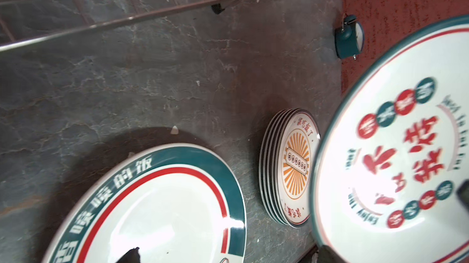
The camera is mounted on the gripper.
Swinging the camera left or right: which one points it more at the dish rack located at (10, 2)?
Left
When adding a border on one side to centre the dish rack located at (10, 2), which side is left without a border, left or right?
Right
